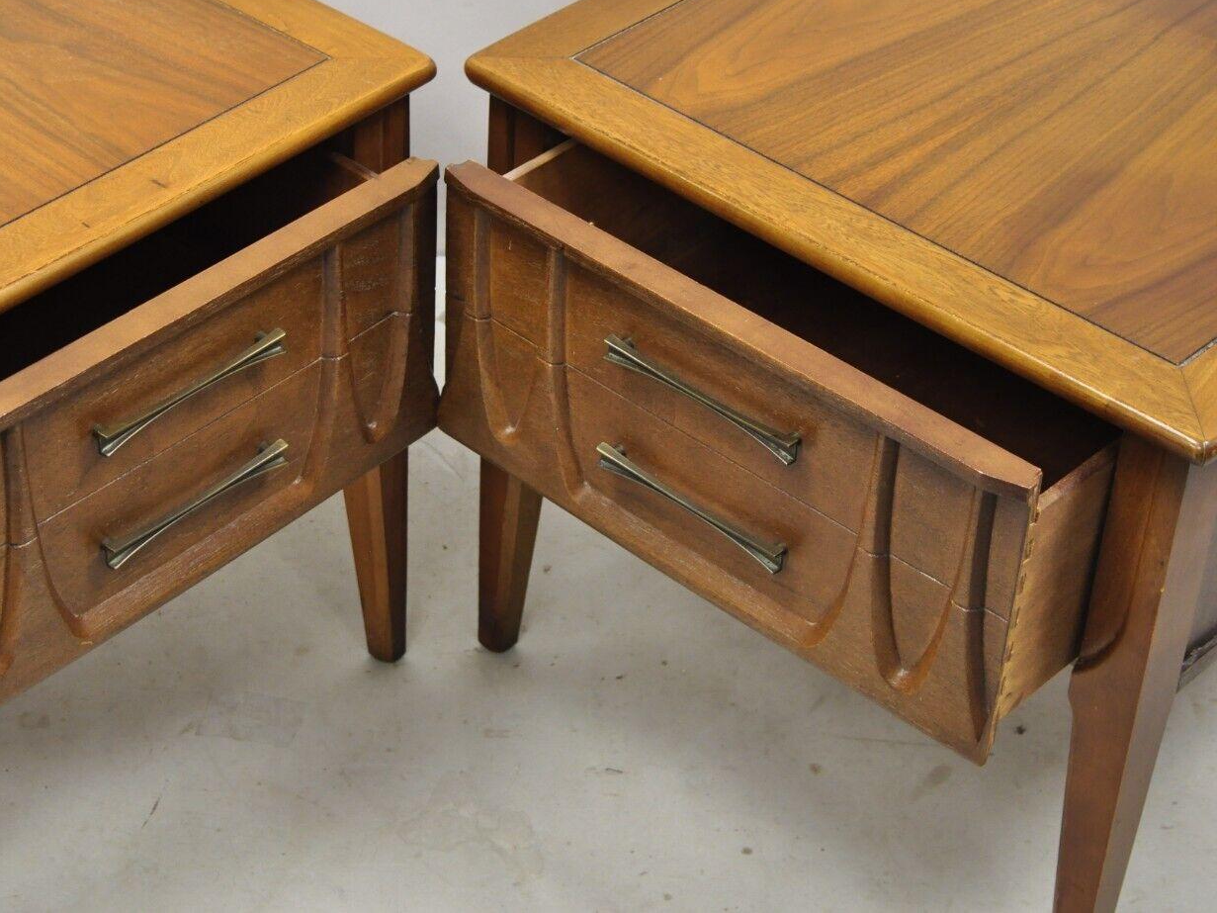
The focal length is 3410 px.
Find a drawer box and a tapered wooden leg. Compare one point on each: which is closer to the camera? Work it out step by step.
Drawer box: at (771, 435), depth ≈ 172.0 cm
Tapered wooden leg: at (381, 553), depth ≈ 206.0 cm
Compare the depths: 172.0 < 206.0
Closer to the camera: drawer box
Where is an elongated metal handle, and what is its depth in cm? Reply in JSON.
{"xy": [721, 409], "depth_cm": 173.9}
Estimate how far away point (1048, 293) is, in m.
1.70
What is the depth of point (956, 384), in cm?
190.2
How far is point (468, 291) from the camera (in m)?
1.84
